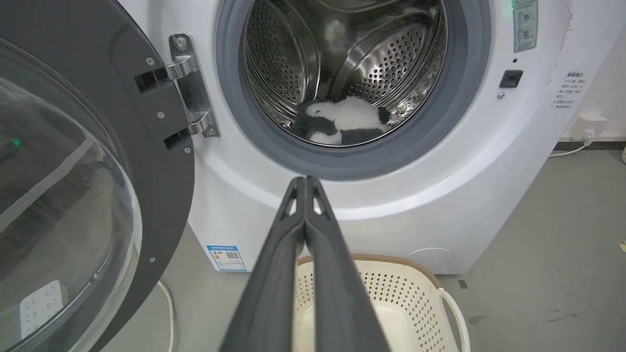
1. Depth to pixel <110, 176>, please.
24.6 cm
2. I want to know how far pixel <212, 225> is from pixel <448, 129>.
45.6 cm
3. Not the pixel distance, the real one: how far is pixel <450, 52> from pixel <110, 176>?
42.8 cm
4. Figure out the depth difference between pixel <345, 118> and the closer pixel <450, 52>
23.0 cm
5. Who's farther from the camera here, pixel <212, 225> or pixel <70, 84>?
pixel <212, 225>
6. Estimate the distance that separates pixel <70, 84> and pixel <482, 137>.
49.1 cm
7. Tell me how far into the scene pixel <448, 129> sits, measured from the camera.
34.3 cm
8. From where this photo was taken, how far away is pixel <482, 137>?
34.8 cm
